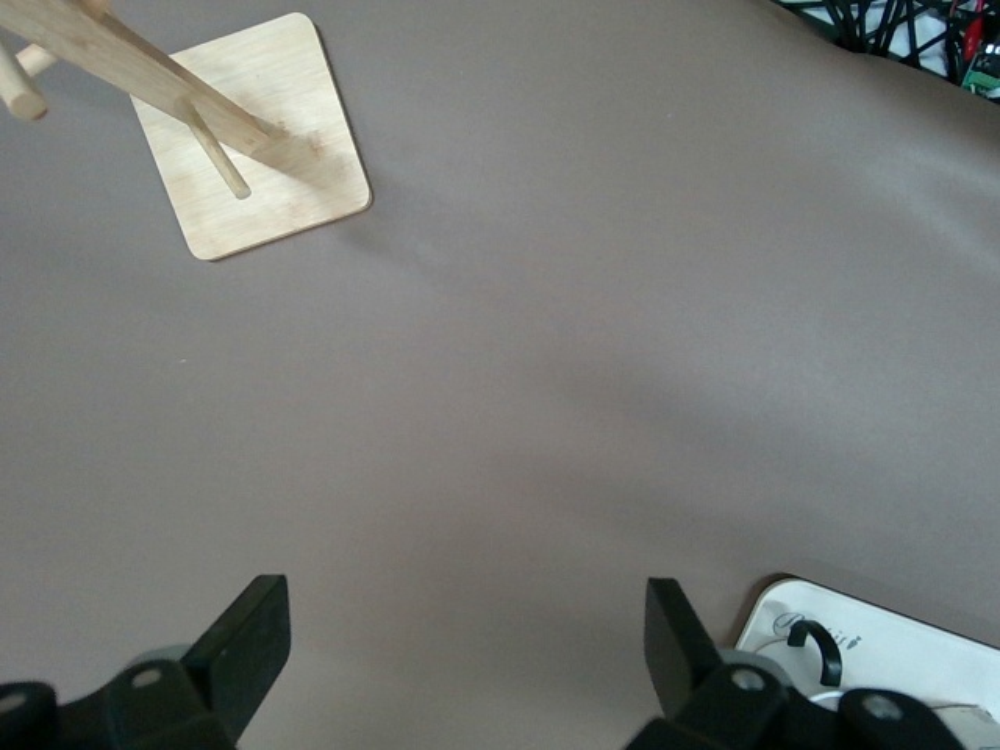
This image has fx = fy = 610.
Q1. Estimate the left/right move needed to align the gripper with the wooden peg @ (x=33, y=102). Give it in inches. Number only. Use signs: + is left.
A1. 5.4

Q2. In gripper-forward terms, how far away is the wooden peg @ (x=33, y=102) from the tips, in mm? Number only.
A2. 36

